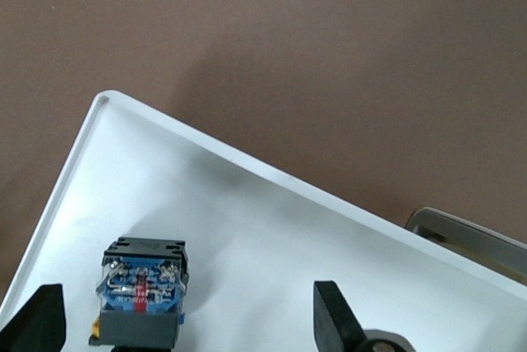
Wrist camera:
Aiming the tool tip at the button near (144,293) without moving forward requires 0.020 m to the left and 0.007 m down.
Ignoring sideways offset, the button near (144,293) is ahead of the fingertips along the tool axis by 0.011 m.
